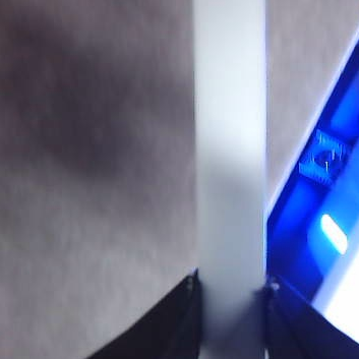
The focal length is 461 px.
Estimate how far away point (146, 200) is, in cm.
22.4
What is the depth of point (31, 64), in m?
0.214
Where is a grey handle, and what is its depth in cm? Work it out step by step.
Location: (231, 152)
Endpoints: (197, 193), (264, 192)
Size in the image = √((264 - 197)² + (193 - 192)²) = 67 px
Real size ≈ 1.6 cm
Distance = focal length × real size / size in the image = 461 × 1.6 / 67 = 11.0 cm
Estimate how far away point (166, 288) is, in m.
0.230
